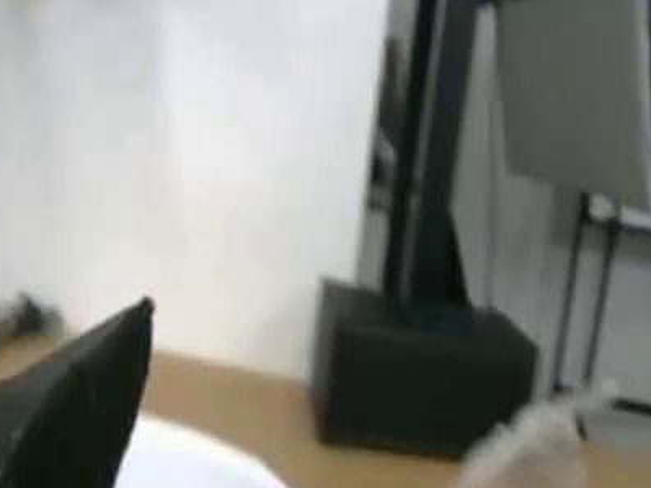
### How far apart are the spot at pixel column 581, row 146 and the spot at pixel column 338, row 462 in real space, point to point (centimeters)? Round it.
145

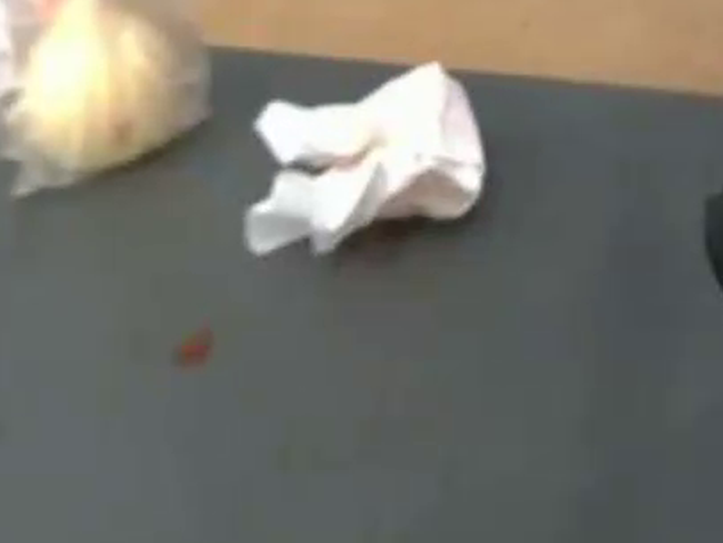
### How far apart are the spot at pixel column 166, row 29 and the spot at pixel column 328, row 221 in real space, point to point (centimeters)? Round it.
12

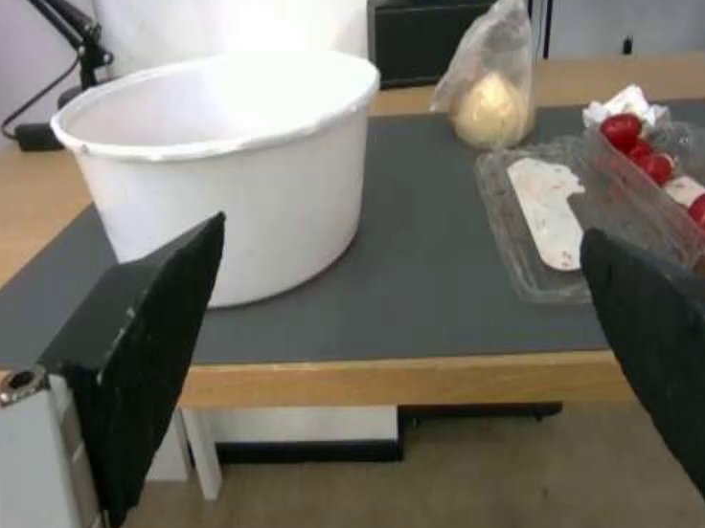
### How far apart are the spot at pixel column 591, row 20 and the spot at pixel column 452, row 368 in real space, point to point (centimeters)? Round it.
333

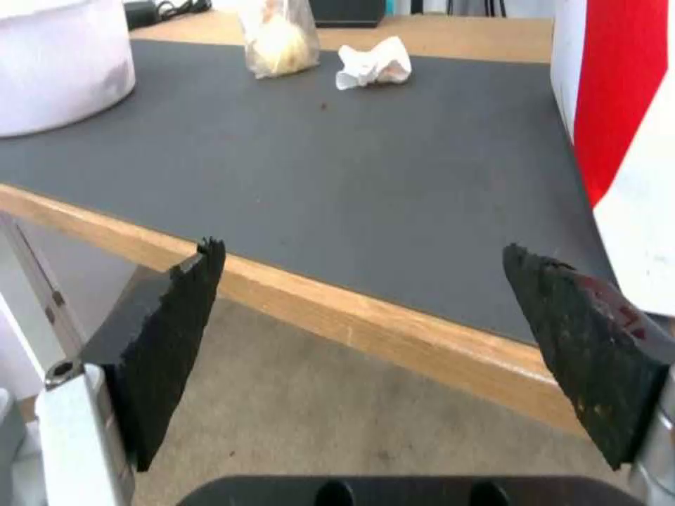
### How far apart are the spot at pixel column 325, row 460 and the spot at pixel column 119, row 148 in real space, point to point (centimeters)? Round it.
78

